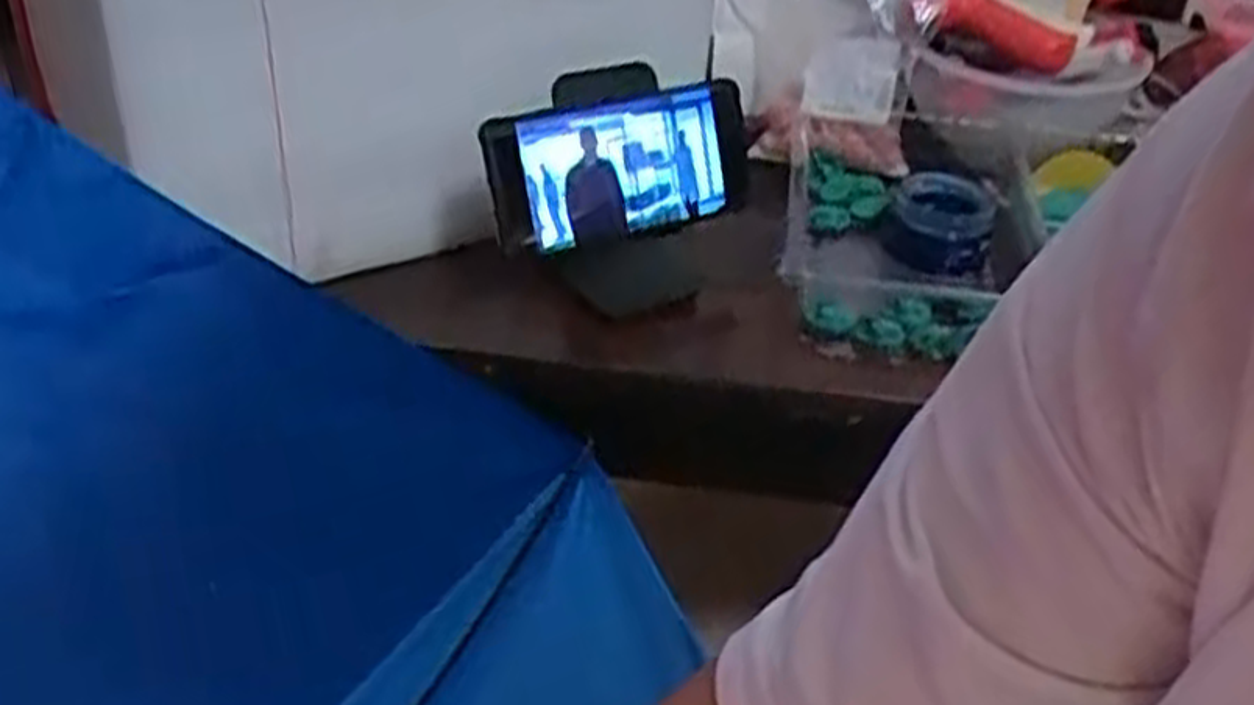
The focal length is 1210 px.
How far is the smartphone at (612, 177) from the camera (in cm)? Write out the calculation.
Edge pixels: (489, 191), (745, 144)
Real span across the line of sight ≈ 13.8 cm
Span in pixels = sqrt((745 - 489)^2 + (191 - 144)^2) = 260 px
Depth = focal length * real span / span in pixels = 1210 * 13.8 / 260 = 64.2 cm
